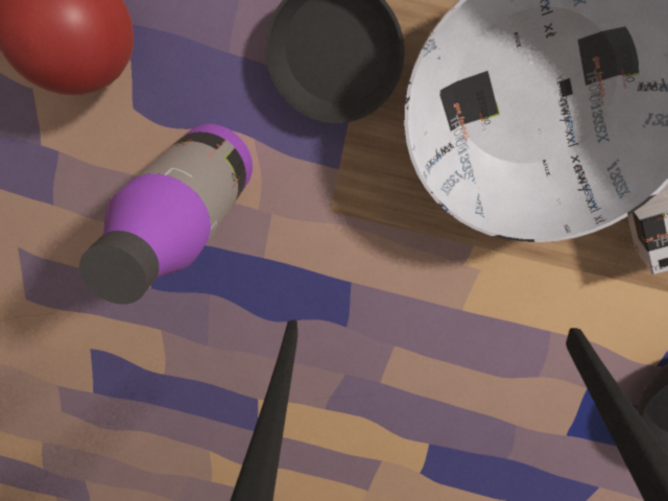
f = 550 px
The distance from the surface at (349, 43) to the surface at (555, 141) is 127 mm.
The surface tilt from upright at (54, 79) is 52 degrees.
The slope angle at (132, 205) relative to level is 67 degrees.
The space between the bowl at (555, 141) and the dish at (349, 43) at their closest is 12 mm.
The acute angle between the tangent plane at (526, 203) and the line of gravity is 33 degrees.
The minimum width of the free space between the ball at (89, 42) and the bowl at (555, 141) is 147 mm.
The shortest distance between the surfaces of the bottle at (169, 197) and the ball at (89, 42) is 45 mm.
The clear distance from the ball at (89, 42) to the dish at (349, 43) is 70 mm.
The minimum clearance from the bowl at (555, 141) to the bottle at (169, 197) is 101 mm.
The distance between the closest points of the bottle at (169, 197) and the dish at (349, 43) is 45 mm.
